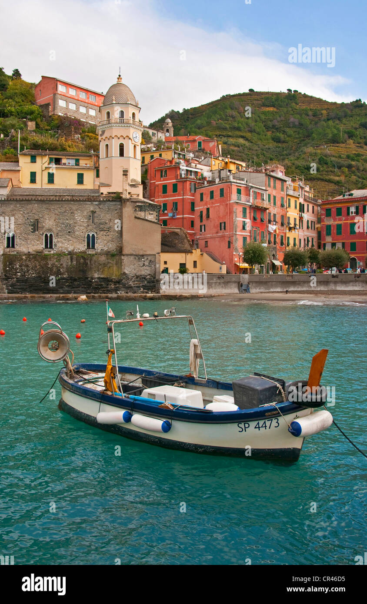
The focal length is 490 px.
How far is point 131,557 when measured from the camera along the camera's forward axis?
20.0 ft

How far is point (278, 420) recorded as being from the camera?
322 inches

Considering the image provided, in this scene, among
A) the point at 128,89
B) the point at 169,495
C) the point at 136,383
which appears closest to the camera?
the point at 169,495

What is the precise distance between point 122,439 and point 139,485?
6.94ft

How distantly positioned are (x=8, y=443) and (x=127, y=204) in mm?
43060

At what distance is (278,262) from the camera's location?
6041 cm

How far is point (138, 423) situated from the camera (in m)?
9.38

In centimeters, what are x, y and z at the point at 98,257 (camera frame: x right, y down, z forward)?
(-880, -461, 5084)

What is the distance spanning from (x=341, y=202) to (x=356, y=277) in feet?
59.0

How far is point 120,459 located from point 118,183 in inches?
1953

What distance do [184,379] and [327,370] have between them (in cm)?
713

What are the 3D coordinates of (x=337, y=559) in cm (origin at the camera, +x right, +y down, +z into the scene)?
(191, 319, 609)

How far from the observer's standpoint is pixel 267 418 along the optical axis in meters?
8.16

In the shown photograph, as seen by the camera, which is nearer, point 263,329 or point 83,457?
point 83,457

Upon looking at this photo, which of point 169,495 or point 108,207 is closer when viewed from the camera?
point 169,495

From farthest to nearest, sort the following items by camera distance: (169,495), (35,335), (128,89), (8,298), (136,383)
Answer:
(128,89) → (8,298) → (35,335) → (136,383) → (169,495)

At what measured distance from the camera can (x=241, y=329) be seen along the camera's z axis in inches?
1067

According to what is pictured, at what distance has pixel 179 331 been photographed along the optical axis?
1046 inches

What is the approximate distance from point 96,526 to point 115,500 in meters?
0.76

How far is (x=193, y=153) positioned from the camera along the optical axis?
79875 mm

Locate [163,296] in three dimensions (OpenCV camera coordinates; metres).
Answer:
(-1.94, -0.53, 48.19)

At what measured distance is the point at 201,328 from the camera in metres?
26.9
